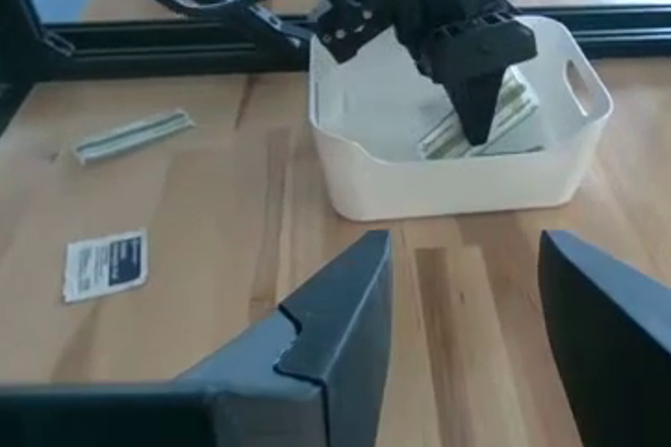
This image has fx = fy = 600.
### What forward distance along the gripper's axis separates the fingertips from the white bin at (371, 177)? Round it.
10 in.

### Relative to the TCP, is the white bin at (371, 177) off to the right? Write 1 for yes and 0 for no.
0

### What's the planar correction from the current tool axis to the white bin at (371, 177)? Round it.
2 in left, 4 in down.

